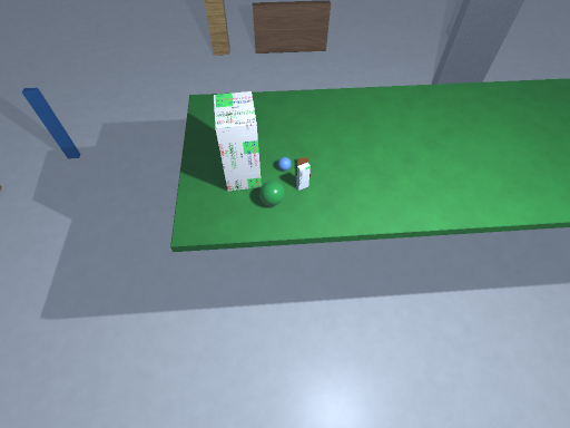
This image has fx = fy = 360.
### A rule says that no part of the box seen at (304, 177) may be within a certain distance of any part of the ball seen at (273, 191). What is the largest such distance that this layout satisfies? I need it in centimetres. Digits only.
4.8

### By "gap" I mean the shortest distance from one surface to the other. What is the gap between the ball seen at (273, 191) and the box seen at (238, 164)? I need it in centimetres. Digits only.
2.3

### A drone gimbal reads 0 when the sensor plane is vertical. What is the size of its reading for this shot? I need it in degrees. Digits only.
55

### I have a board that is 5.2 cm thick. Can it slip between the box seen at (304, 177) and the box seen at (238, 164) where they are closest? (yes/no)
yes

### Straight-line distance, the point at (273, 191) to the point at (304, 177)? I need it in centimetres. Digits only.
10.3

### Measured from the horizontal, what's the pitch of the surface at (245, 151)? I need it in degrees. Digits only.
90

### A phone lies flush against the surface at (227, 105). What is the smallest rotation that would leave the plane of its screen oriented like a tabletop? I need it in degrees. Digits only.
0

